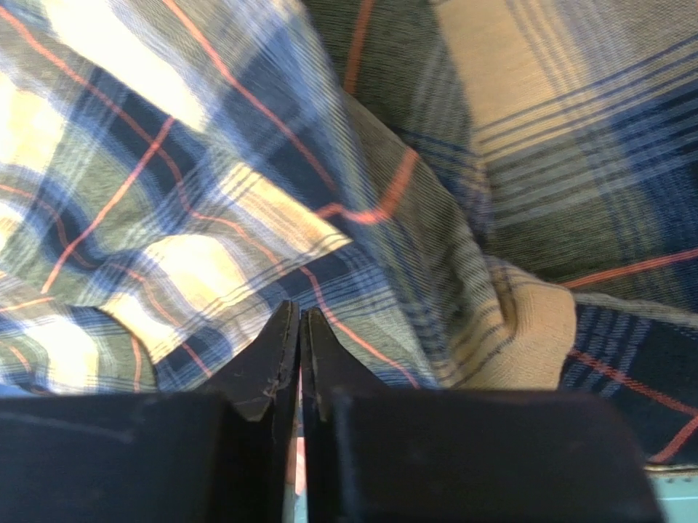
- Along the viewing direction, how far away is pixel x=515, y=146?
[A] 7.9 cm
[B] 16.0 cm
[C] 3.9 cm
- [B]
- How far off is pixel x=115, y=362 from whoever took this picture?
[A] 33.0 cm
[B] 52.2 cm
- [A]
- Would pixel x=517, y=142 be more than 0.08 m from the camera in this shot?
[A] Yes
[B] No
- [A]
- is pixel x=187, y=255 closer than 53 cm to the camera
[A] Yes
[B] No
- [A]
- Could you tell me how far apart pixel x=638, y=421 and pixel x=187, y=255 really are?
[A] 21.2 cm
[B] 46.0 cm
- [A]
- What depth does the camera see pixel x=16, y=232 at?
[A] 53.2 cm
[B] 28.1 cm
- [B]
